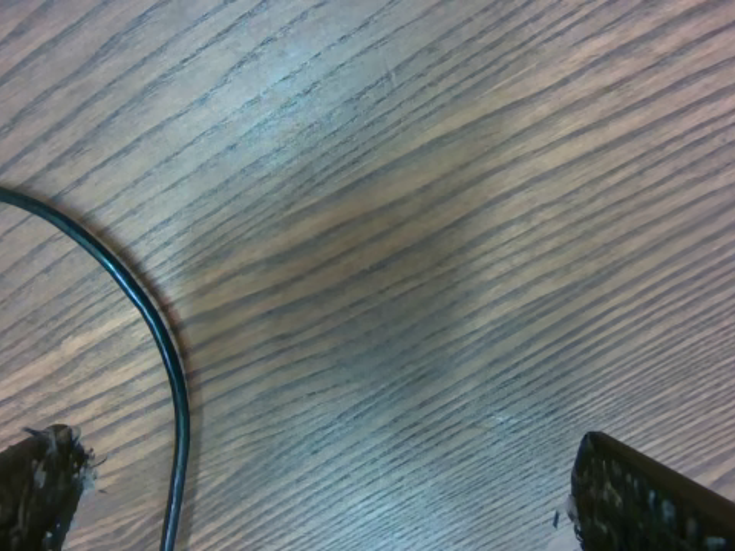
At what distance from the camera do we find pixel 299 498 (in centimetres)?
19.1

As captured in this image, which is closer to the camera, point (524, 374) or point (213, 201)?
point (213, 201)

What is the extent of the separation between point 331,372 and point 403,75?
106 millimetres

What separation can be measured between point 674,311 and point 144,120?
0.199 m

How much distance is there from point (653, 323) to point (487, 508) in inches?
3.71

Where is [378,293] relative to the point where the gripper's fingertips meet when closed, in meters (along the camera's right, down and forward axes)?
(0.010, -0.028, 0.084)

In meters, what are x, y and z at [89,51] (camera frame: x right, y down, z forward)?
(-0.091, -0.074, 0.156)

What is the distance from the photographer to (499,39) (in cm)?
16.5

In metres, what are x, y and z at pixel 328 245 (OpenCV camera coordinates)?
(-0.014, -0.010, 0.174)

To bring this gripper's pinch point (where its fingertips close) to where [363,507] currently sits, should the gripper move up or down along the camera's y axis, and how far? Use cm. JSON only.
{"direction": "down", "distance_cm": 5.6}

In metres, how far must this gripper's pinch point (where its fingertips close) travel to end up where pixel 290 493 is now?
0.111

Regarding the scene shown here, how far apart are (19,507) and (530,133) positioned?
0.169m

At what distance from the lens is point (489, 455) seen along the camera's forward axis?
0.194 meters

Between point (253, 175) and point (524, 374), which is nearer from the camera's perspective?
point (253, 175)

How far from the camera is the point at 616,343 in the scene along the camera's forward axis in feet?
0.618

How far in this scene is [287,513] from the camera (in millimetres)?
192

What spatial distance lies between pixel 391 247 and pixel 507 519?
119mm

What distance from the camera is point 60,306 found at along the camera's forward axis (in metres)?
0.171

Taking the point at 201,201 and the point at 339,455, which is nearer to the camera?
the point at 201,201

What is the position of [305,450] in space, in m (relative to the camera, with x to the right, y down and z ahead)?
(-0.024, 0.067, 0.188)

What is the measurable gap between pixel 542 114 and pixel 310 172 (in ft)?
0.265

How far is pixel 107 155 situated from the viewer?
16.3 centimetres

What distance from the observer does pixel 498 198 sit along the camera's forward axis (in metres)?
0.175

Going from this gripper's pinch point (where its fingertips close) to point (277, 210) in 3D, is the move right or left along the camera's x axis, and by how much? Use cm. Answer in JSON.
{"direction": "left", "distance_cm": 2.5}

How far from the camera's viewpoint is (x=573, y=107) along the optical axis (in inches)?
6.73
